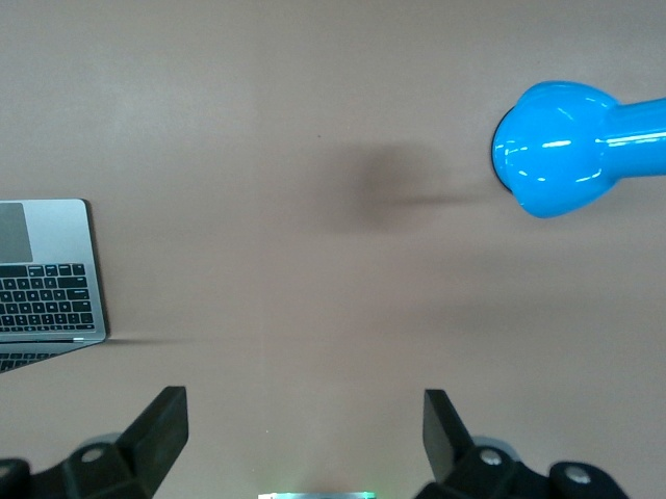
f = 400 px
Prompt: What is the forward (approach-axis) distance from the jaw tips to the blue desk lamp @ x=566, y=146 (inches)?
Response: 5.9 in

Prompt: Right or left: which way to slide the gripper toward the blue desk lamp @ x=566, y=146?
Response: Right

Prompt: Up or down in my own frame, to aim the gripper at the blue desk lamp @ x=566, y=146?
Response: Up

